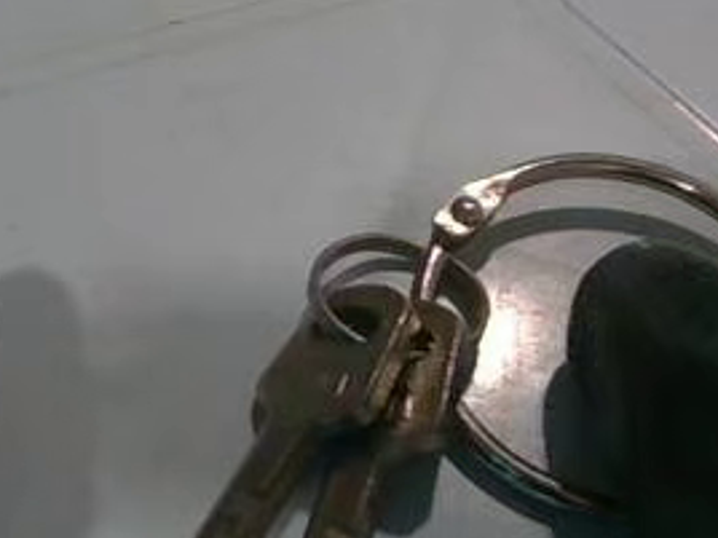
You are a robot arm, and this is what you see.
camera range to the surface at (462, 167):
13 cm
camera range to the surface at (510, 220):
12 cm
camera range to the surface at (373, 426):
10 cm
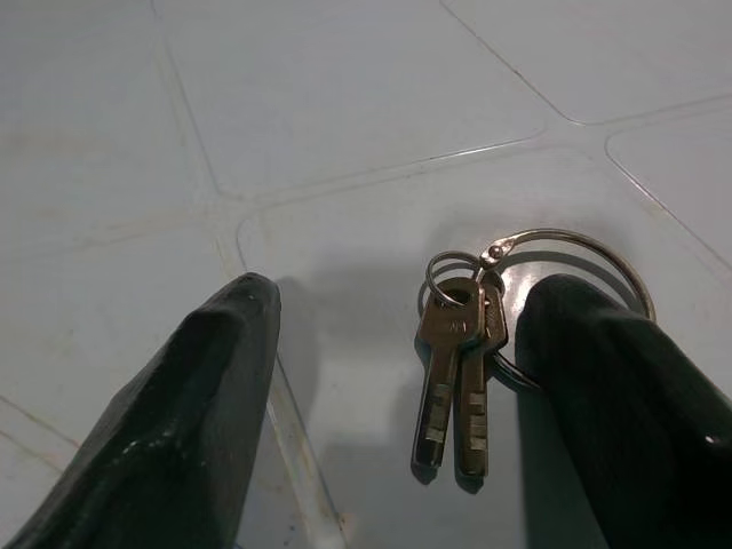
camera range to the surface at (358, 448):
9 cm
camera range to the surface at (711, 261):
11 cm
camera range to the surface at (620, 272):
11 cm
